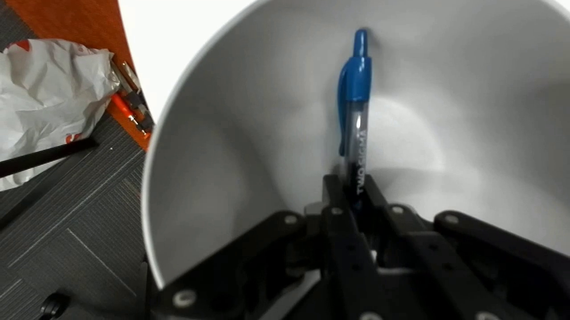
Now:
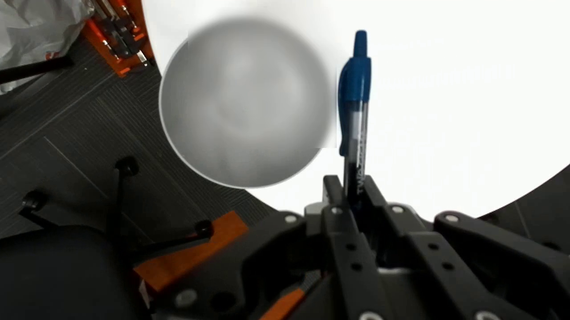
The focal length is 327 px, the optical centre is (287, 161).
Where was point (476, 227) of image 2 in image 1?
on the gripper
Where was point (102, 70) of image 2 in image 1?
[128, 149]
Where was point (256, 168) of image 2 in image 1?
out of view
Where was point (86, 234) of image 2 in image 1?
out of view
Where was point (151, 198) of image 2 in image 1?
hidden
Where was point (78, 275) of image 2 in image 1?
out of view
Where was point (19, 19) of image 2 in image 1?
[30, 101]
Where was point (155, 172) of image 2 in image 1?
hidden
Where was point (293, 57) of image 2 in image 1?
[459, 79]
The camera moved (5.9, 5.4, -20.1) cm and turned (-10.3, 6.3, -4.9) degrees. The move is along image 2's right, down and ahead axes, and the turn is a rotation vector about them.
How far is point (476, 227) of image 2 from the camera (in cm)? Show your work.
Match in image 1: it moves with the camera, so can't triangulate
Depth ≈ 11.4 cm
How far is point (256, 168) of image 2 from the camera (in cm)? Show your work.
Match in image 1: out of view, so can't triangulate
Depth ≈ 37.5 cm
